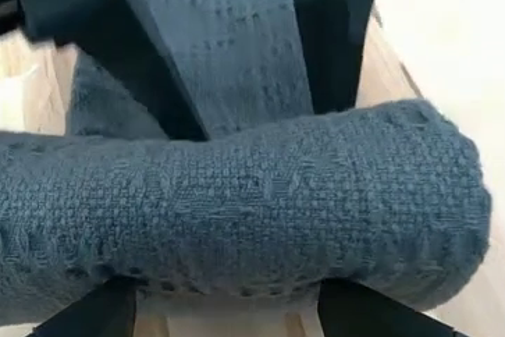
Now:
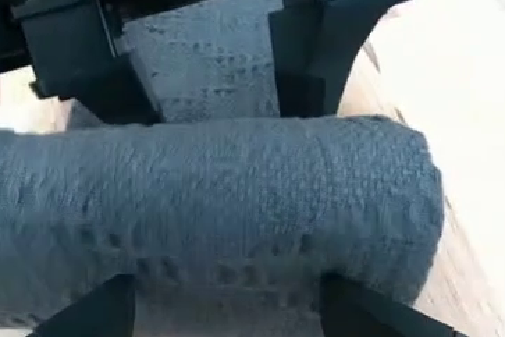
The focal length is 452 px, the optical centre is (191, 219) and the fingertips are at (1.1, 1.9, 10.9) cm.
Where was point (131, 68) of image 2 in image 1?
[128, 6]
